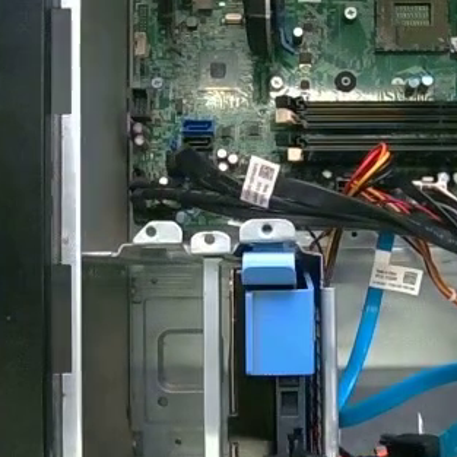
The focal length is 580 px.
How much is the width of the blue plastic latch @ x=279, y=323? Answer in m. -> 0.021m
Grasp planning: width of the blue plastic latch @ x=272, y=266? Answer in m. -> 0.016m
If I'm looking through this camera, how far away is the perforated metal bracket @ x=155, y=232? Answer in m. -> 0.182m
